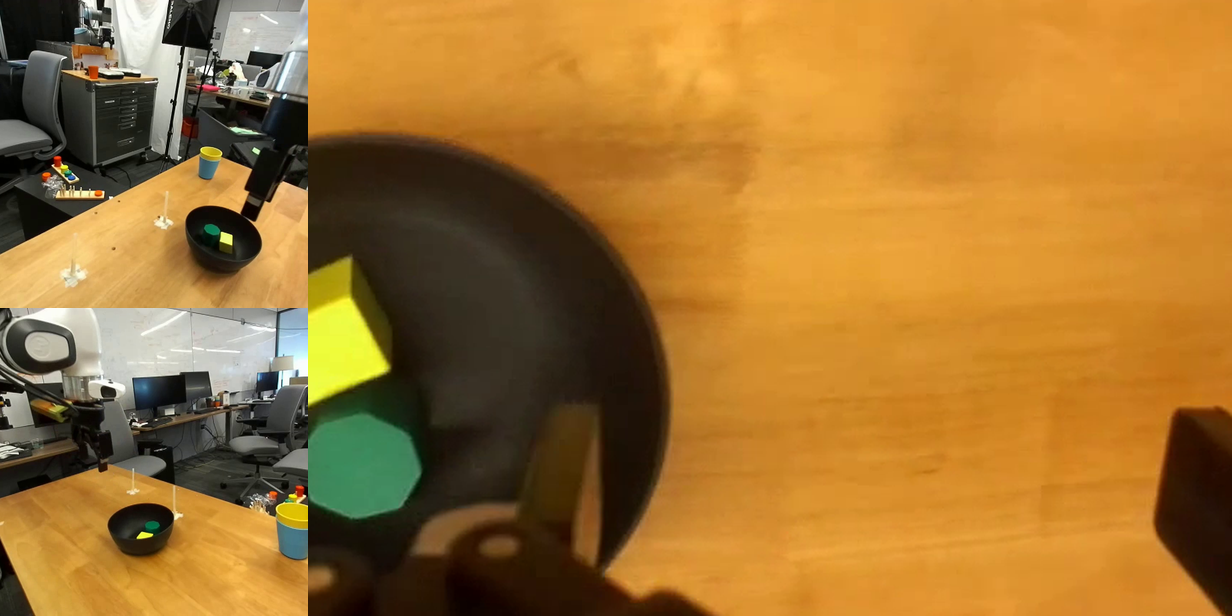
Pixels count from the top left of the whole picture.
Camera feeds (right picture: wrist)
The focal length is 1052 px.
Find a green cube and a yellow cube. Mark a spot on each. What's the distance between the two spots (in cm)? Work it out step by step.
Green cube: at (358, 467), depth ≈ 34.4 cm
Yellow cube: at (329, 348), depth ≈ 32.2 cm
Difference in the image plane ≈ 4.0 cm
Depth difference = 34.4 − 32.2 = 2.2 cm
Straight-line distance = √(difference in the image plane² + depth difference²) = √(4.0² + 2.2²) = 4.6 cm
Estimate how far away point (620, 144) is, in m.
0.354
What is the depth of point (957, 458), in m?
0.421
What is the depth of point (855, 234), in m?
0.379
